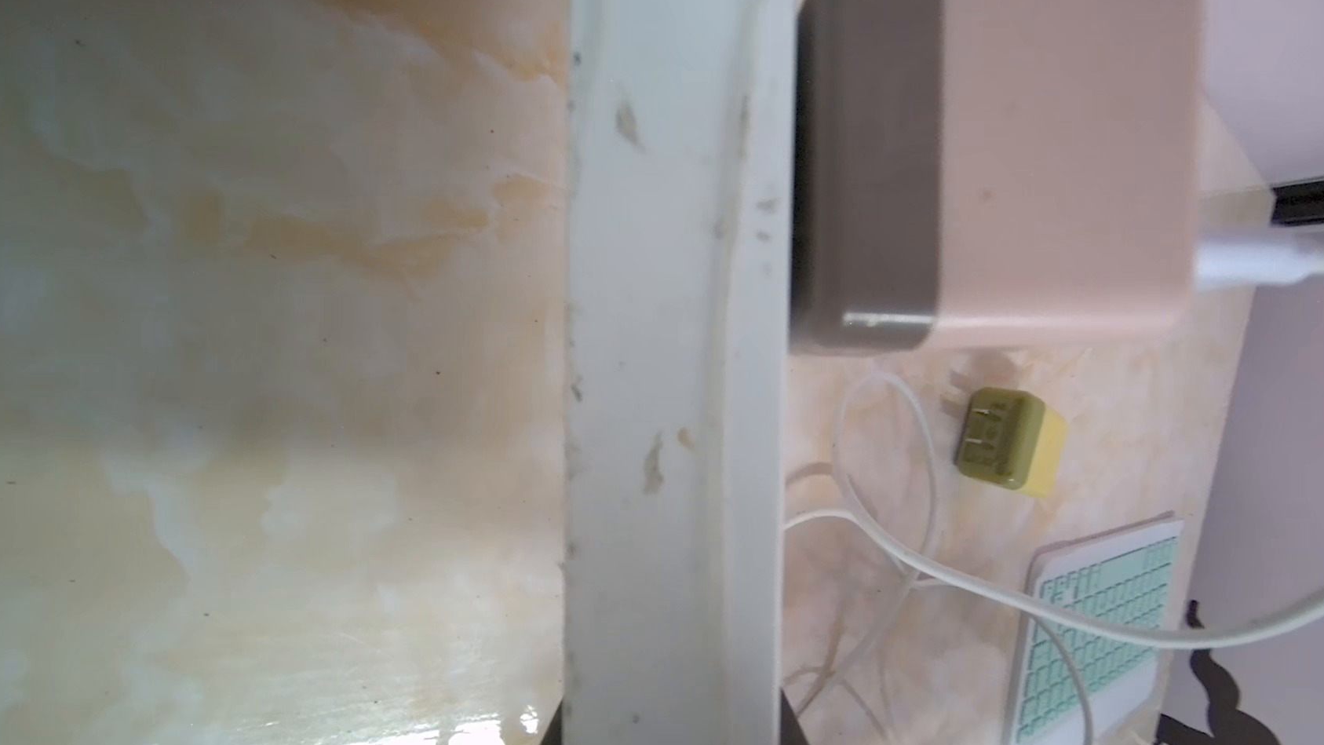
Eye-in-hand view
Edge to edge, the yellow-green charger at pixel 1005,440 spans 4.9 centimeters.
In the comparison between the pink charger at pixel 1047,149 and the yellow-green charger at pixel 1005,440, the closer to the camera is the pink charger.
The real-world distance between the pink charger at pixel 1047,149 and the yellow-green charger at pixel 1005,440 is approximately 21.3 centimeters.
